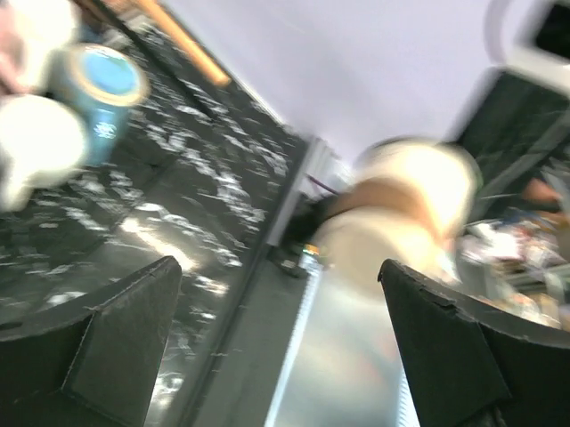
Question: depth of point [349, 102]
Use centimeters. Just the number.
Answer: 82.5

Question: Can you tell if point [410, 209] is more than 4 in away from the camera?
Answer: Yes.

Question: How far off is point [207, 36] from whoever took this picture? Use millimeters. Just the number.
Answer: 766

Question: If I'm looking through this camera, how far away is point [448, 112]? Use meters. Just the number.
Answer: 0.772

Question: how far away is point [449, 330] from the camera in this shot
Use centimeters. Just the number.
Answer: 8.9

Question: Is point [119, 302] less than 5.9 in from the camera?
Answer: Yes.

